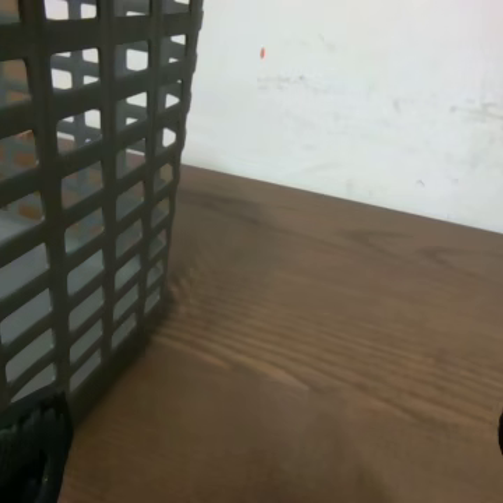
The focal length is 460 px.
how much do we shift the wrist sideways to center the fingers on the grey basket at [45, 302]
Answer in inches. Answer in a sentence.
Lining my fingers up with the grey basket takes a sideways move of 4.0 inches left.

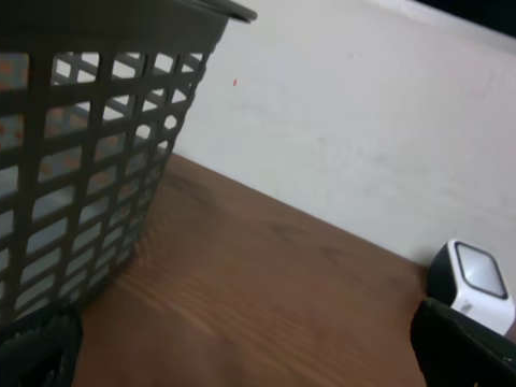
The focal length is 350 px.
how much do we shift the wrist sideways to center the fingers on the basket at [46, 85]
Answer in inches. Answer in a sentence.
Lining my fingers up with the basket takes a sideways move of 2.9 inches left.

